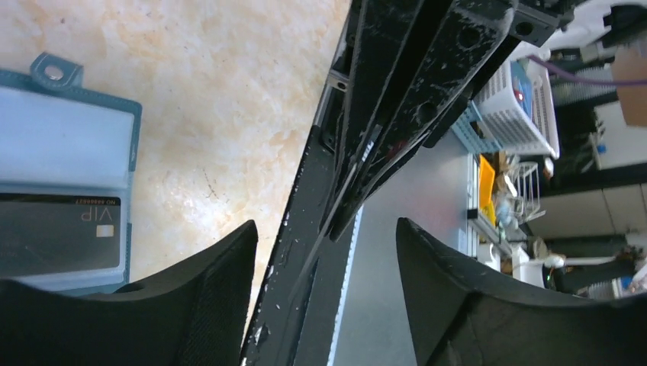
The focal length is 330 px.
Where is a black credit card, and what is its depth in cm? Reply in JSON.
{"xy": [59, 229], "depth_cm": 22.5}
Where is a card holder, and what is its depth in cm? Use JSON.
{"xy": [68, 125], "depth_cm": 23.4}
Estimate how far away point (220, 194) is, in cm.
33.7
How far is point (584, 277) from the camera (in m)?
0.848
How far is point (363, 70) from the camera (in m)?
0.140
